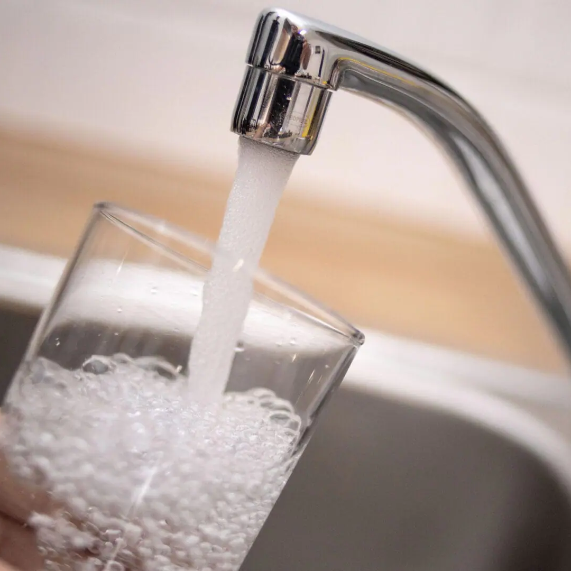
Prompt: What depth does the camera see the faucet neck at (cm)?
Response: 34.3 cm

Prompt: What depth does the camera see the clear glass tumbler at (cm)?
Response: 27.2 cm

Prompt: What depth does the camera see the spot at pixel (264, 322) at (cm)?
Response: 28.8 cm

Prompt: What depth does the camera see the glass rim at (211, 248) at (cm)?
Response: 28.4 cm

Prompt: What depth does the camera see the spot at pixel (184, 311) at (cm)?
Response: 28.7 cm

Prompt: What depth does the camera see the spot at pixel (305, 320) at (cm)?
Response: 28.9 cm

